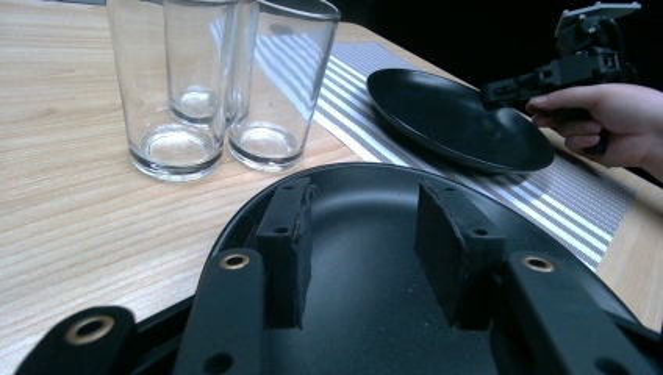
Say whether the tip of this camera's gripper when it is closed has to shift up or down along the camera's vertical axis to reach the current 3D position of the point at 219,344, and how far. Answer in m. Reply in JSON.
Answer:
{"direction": "down", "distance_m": 0.016}

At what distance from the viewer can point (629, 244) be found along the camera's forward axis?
0.303 meters

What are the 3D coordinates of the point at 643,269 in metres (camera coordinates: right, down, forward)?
(0.256, 0.067, 0.278)

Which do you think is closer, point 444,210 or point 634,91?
point 444,210

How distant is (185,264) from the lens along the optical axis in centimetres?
17.2

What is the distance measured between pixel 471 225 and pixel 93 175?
21.4 cm

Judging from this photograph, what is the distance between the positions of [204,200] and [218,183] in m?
0.019

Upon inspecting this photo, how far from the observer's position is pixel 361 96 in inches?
15.77

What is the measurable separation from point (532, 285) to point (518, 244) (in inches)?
6.65

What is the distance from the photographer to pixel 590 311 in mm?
56

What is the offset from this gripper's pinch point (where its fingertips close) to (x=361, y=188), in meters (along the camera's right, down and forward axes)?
(0.009, -0.008, 0.100)

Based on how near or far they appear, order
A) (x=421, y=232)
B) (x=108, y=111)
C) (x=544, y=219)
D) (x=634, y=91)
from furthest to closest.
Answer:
(x=634, y=91), (x=544, y=219), (x=108, y=111), (x=421, y=232)

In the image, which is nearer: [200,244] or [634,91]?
[200,244]

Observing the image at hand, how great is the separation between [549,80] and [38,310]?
0.473 meters

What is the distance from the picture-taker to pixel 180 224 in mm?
191

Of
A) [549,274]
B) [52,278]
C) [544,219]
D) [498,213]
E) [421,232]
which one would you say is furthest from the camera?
[544,219]

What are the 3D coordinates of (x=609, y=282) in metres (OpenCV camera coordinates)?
(0.207, 0.070, 0.253)

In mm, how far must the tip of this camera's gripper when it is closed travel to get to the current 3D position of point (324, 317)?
68

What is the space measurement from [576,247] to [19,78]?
45.6 cm

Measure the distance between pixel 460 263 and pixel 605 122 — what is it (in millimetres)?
402

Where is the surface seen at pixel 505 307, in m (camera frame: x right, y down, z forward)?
(0.036, 0.024, 0.069)

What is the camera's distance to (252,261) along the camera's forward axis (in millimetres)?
71

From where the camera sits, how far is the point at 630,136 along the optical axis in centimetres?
35.8

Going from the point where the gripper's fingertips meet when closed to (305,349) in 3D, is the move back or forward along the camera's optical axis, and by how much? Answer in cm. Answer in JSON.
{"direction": "forward", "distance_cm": 2.3}

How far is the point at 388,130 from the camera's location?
35.0 centimetres

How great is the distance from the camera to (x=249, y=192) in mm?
224

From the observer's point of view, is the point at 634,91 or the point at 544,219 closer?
the point at 544,219
